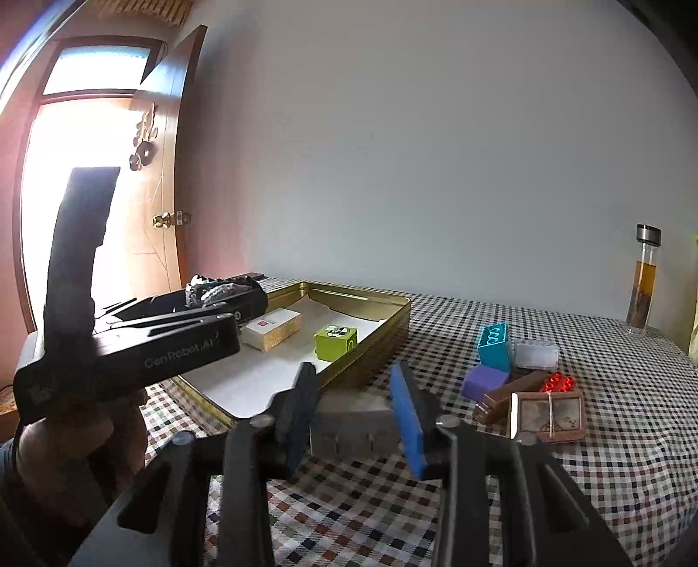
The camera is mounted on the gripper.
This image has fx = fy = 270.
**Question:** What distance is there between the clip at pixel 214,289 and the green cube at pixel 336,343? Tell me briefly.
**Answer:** Straight line: 14.6 cm.

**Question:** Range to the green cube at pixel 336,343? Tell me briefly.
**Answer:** Roughly 28.0 cm from the viewpoint.

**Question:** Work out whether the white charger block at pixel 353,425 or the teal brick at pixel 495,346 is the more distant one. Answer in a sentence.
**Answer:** The teal brick, it's more distant.

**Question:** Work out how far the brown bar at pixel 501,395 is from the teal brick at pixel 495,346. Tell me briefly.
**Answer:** Roughly 6.4 cm in a straight line.

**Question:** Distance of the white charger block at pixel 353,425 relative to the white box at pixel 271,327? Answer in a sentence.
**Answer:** I'd say 24.0 cm.

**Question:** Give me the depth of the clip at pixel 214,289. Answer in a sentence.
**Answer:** The depth is 17.0 cm.

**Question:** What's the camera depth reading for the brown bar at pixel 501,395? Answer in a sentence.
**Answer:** It's roughly 18.6 cm from the lens.

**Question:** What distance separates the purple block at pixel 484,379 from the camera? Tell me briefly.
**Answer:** 22.1 cm from the camera.

